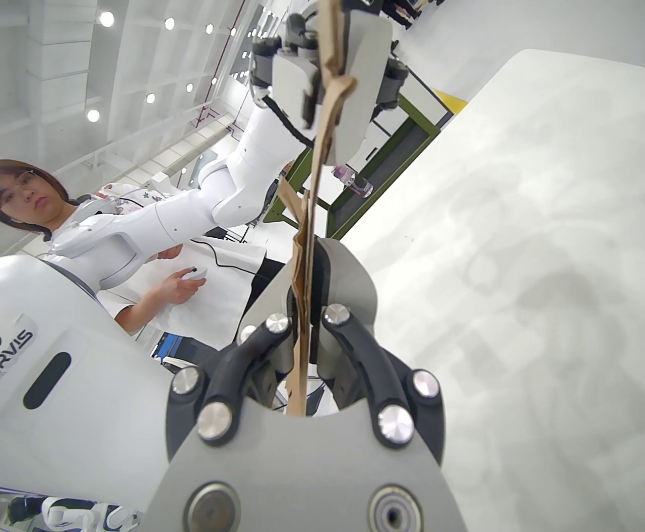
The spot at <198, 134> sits 5869 millimetres from the camera.
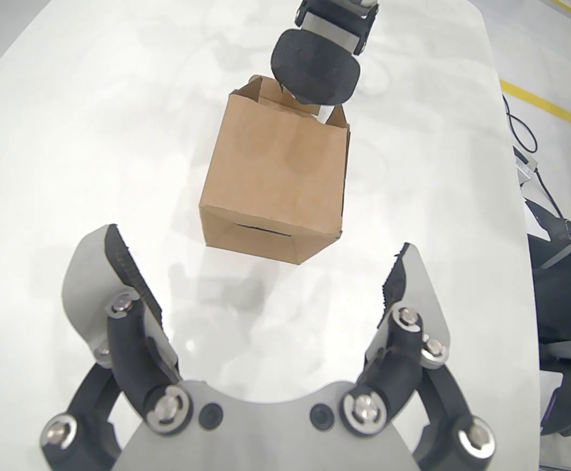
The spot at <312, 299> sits 215 millimetres from the camera.
